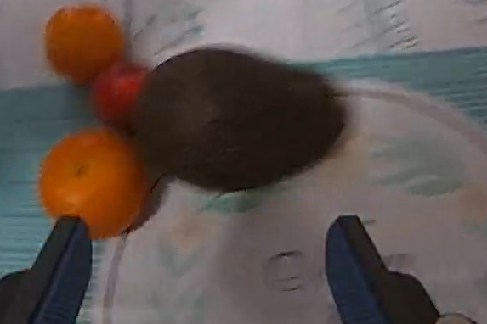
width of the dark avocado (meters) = 0.05
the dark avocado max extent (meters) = 0.08
